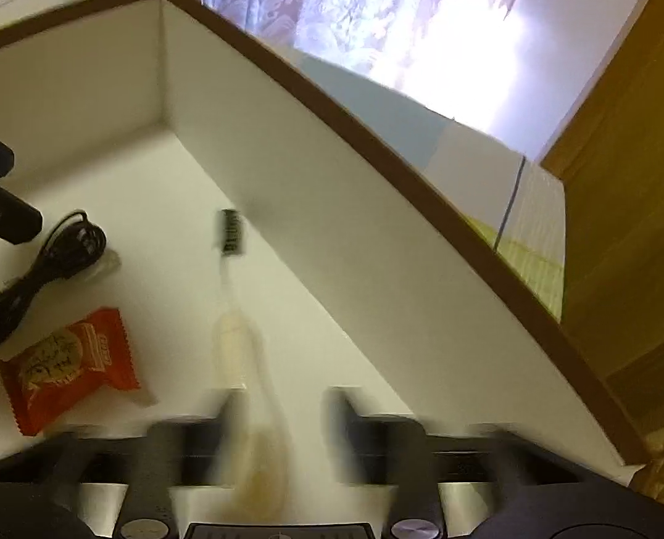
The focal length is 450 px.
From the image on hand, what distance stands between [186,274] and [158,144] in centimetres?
11.1

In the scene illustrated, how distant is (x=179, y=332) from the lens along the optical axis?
0.232 meters

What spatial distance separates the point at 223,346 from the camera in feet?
0.764

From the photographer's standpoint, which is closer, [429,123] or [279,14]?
[429,123]

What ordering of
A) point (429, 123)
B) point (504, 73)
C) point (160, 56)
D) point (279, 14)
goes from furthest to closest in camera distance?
1. point (279, 14)
2. point (504, 73)
3. point (429, 123)
4. point (160, 56)

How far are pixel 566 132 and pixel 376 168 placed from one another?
0.292 metres

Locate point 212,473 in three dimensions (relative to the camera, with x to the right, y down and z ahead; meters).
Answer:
(-0.023, 0.041, 0.084)

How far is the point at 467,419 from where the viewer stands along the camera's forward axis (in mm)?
197

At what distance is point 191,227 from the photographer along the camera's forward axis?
26.9 centimetres

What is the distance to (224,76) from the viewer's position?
22.0 centimetres

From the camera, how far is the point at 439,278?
175 mm

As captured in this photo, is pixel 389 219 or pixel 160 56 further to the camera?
pixel 160 56

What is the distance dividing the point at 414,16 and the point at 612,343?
99.1 centimetres

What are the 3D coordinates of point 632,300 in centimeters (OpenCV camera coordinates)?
(36.5, 3.3, 47.0)

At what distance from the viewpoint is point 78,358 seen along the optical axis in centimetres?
18.3

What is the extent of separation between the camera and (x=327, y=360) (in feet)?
0.799

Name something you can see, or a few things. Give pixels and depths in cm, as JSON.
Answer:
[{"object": "box", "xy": [342, 182], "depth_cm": 19.3}, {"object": "red snack", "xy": [71, 369], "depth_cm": 18.0}, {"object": "toothbrush", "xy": [240, 329], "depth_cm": 23.9}]

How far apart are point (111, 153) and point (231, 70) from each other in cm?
12.8
